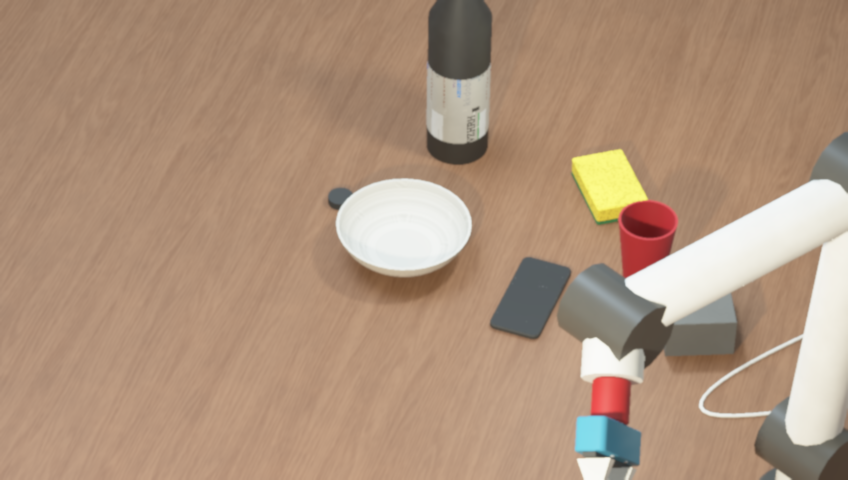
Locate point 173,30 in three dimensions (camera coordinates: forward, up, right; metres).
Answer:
(4.328, 0.311, -0.372)

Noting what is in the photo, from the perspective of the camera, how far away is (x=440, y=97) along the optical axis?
403.8cm

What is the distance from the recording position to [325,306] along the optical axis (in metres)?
3.897

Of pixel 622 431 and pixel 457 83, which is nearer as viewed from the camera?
pixel 622 431

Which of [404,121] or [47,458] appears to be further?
[404,121]

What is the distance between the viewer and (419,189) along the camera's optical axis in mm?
4014

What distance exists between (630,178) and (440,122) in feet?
0.906

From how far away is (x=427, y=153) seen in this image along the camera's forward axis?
162.56 inches

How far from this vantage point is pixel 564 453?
370.4 cm

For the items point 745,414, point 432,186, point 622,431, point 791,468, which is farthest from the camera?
point 432,186

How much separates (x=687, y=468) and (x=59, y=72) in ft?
3.819

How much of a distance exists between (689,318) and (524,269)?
0.260 m

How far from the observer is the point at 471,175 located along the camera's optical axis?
13.436 ft

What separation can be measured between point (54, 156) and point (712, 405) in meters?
1.016

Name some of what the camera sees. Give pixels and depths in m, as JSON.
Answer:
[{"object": "bowl", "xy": [403, 227], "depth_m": 4.007}, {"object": "cup", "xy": [645, 235], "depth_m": 3.933}]

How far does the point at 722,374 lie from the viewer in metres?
3.811

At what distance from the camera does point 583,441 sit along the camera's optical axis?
10.589 ft

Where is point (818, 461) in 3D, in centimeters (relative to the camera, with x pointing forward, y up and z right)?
(349.0, -26.5, 47.3)
